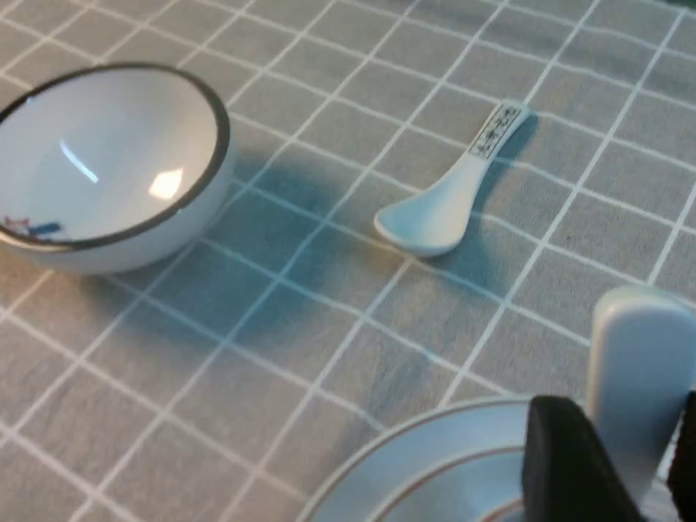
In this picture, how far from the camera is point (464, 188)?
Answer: 12.2 inches
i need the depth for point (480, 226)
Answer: 12.0 inches
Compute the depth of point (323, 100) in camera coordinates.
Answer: 14.5 inches
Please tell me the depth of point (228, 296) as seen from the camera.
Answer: 11.8 inches
